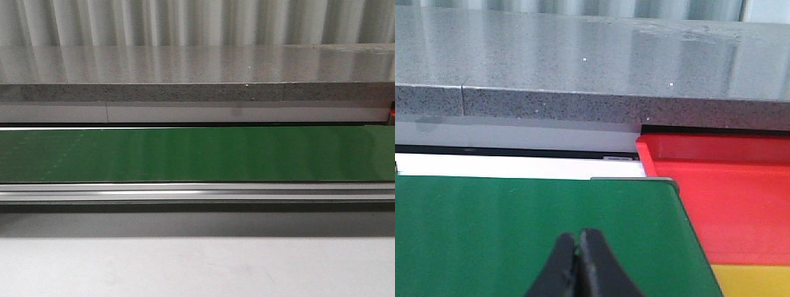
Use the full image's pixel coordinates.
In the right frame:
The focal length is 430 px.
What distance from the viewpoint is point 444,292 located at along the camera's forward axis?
0.253 meters

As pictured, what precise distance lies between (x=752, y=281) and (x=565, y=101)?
28.5 centimetres

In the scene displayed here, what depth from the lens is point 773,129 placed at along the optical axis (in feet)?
1.767

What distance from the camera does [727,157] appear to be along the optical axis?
22.16 inches

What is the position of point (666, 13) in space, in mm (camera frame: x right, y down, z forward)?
(169, -310, 992)

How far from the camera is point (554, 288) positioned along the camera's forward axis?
0.084 m

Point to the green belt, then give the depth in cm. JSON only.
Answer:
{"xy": [476, 240], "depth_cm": 29.7}

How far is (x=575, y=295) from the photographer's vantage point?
3.36 inches

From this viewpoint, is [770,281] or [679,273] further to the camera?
[770,281]

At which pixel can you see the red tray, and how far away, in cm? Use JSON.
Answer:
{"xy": [761, 211], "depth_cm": 47.5}

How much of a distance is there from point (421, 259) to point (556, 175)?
0.261 meters

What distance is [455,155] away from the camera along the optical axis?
556 millimetres

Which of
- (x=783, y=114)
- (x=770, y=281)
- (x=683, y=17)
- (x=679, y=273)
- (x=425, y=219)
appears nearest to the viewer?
(x=679, y=273)

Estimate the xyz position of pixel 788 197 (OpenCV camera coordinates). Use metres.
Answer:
(0.225, 0.056, 0.505)

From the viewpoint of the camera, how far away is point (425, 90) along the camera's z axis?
0.507 metres

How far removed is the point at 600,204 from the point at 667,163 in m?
0.236

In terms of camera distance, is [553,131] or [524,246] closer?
[524,246]

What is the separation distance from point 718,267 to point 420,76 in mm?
413

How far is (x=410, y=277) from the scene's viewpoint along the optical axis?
26.2 centimetres
